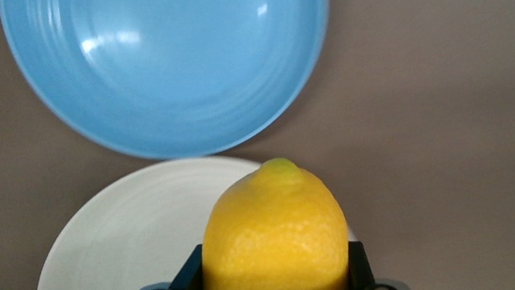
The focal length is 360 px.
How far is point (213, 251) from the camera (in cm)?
13.9
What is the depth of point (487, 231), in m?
0.292
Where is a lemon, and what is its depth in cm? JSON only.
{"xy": [276, 242], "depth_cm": 13.2}
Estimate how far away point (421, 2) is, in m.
0.263
